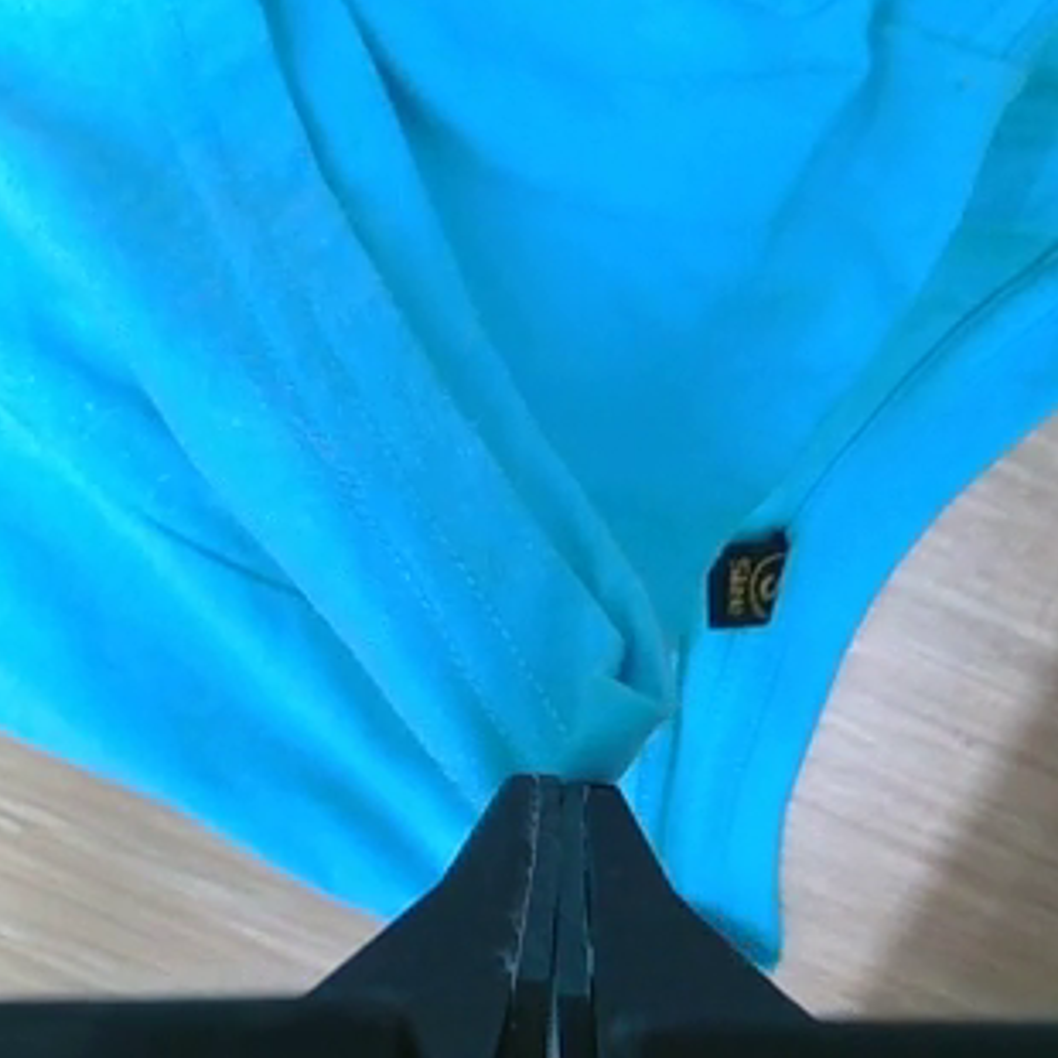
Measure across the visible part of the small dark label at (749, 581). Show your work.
Real size: about 1.7 cm
Endpoints: (749, 537), (749, 626)
Size in the image = 626 - 537 = 89 px
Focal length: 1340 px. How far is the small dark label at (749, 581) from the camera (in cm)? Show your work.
Depth = focal length * real size / size in the image = 1340 * 1.7 / 89 = 25.6 cm
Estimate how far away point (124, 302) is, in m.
0.22
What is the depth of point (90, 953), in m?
0.30
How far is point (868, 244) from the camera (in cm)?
22.4
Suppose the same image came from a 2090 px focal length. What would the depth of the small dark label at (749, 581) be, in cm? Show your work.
Depth = focal length * real size / size in the image = 2090 * 1.7 / 89 = 39.9 cm
